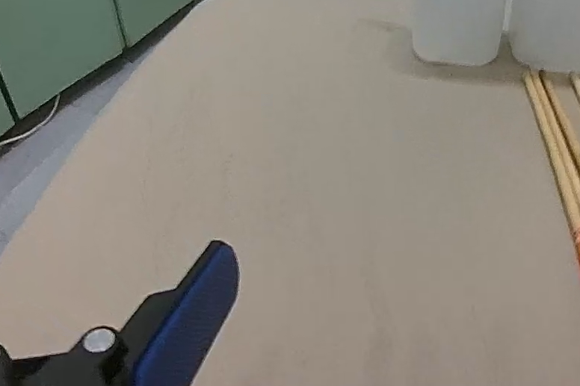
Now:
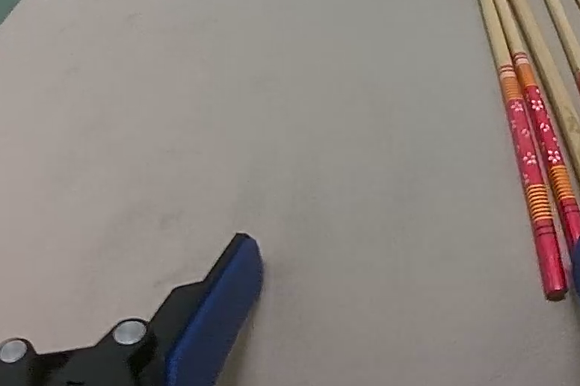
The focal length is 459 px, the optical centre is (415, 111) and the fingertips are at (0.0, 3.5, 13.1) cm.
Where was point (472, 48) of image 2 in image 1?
[546, 213]
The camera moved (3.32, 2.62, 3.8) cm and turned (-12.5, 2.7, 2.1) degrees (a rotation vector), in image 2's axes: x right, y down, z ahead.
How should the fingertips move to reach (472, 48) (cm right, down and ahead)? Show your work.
Same point in image 1: (546, 213)
Lens distortion: too large to triangulate
Estimated depth ≈ 19.0 cm
Right of the camera = (x - centre x) × depth / focal length = (472 - 415) × 19.0 / 459 = 2.4 cm
Down from the camera = (y - centre y) × depth / focal length = (48 - 111) × 19.0 / 459 = -2.6 cm
From the fingertips = (right, down, depth) - fingertips = (2.4, -2.6, 19.0) - (0.0, 3.5, 13.1) = (2.4, -6.1, 5.9) cm
Would closing now pinch that exact spot? no
